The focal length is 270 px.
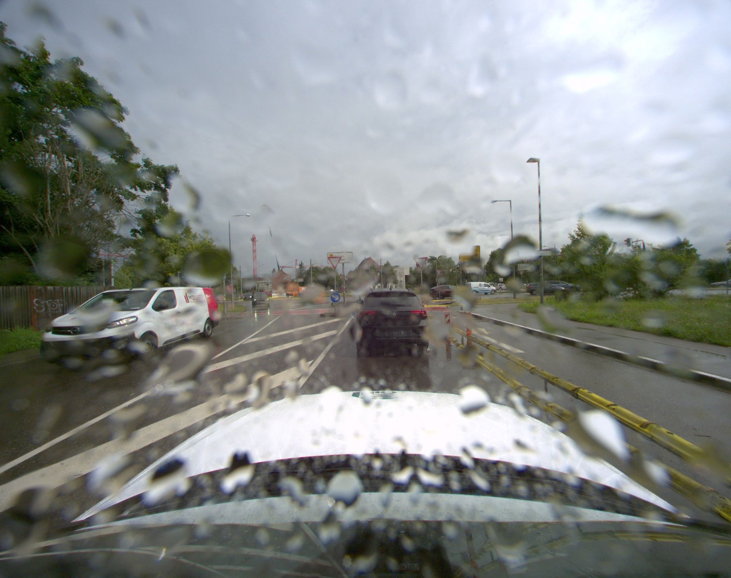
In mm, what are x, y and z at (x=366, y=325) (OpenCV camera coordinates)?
(-89, 856, 6232)

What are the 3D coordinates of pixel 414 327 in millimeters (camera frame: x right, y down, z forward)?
(991, 901, 6182)

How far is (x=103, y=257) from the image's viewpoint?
482 inches

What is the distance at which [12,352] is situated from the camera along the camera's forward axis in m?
8.19

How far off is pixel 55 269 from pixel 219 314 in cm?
729

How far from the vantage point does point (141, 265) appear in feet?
109

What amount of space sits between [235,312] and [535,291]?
34247 millimetres

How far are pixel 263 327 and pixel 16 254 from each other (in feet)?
34.5

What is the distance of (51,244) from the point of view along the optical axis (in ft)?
36.8

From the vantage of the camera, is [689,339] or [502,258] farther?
[502,258]

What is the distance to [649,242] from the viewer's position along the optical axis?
18.5 meters

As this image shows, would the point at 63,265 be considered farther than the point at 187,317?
Yes

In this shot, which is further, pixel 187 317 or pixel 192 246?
pixel 192 246

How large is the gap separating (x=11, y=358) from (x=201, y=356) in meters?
4.94

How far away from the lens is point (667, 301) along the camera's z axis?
13915mm

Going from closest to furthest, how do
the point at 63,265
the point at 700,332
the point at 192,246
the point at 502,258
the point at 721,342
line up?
the point at 721,342
the point at 700,332
the point at 63,265
the point at 502,258
the point at 192,246

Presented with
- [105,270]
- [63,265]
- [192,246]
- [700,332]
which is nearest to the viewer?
[700,332]

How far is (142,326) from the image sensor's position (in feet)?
22.8

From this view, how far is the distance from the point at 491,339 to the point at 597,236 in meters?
16.6

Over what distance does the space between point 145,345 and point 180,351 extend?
3.52 ft

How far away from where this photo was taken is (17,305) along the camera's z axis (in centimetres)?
908

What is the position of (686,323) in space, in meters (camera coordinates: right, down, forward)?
(8.36, 0.93, 7.25)

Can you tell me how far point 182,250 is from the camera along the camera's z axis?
2956 centimetres
